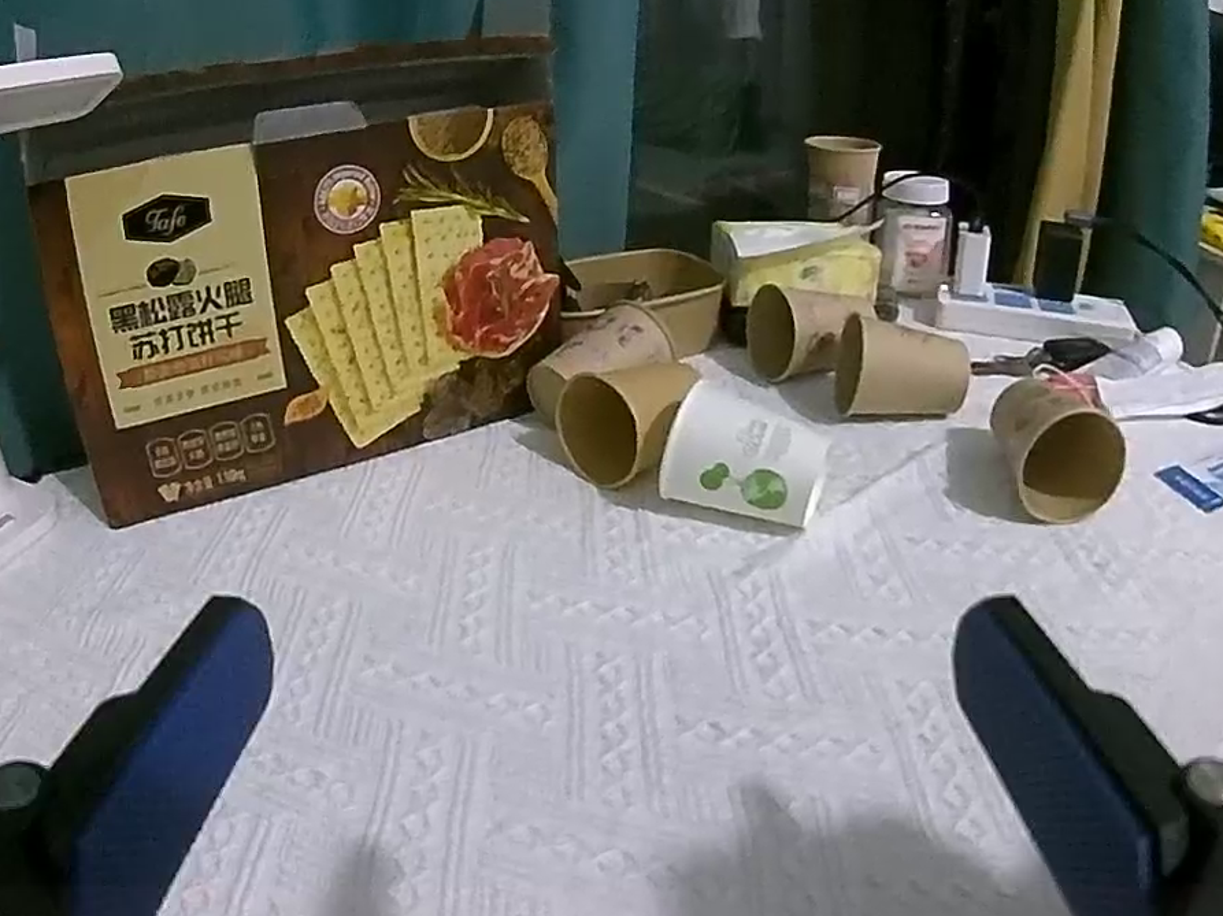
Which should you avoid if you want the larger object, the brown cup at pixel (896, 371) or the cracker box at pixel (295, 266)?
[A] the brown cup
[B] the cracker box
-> [A]
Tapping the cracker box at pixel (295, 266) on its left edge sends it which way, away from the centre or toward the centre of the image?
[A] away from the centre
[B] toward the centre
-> [B]
